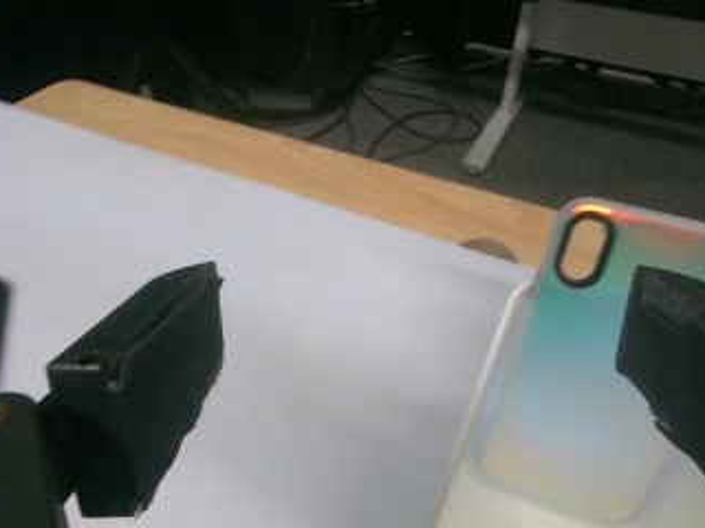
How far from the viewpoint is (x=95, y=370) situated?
0.061m

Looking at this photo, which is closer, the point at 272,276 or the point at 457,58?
the point at 272,276

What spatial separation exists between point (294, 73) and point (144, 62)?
0.445 m

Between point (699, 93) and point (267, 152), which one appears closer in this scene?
point (267, 152)

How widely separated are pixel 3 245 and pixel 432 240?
32.4 centimetres

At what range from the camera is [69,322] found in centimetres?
31.8

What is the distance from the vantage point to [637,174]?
1442 mm

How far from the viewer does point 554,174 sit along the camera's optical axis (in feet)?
4.764

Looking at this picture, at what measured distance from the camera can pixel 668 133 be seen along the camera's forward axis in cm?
158.4

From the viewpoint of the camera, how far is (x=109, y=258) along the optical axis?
1.169 feet

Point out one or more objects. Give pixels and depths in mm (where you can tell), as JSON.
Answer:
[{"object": "bin", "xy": [490, 441], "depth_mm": 235}, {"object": "iridescent case", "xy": [606, 364]}]

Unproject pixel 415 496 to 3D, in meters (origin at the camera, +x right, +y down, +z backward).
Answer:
(0.031, 0.116, -0.238)

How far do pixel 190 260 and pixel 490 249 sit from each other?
0.747 ft

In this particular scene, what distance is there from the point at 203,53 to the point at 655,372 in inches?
62.27

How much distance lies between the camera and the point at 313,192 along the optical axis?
43.1 centimetres

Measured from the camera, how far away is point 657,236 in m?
0.177

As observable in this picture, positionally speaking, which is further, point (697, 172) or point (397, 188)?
point (697, 172)

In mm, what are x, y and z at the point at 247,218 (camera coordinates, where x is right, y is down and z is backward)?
(-83, -36, -384)
